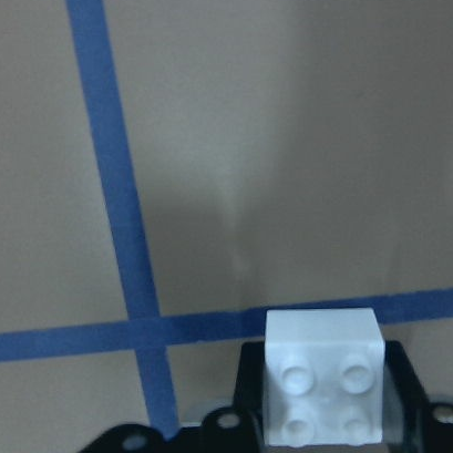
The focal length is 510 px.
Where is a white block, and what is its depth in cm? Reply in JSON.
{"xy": [323, 352], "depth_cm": 13.8}
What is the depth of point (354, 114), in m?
0.147
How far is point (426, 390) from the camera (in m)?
0.169
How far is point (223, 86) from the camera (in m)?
0.145
